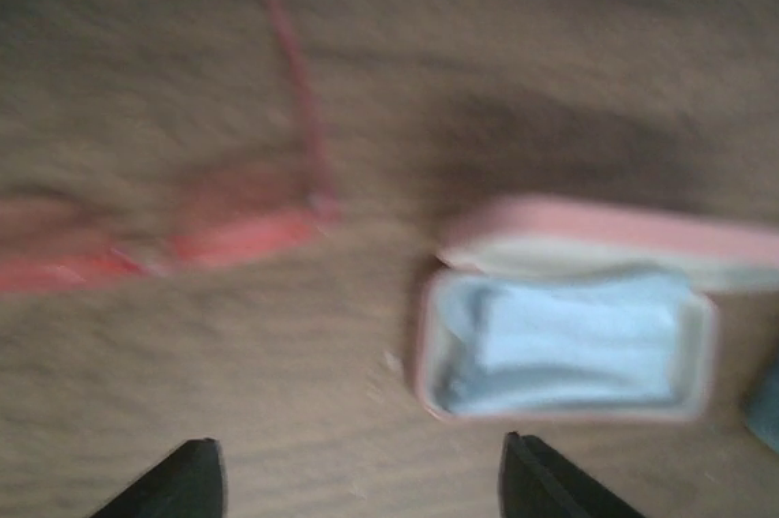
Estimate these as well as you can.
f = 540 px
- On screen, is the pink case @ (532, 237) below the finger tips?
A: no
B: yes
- A
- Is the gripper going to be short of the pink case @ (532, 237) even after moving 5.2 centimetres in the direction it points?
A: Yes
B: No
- A
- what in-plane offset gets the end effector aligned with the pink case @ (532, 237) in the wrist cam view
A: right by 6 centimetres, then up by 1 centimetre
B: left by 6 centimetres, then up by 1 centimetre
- A
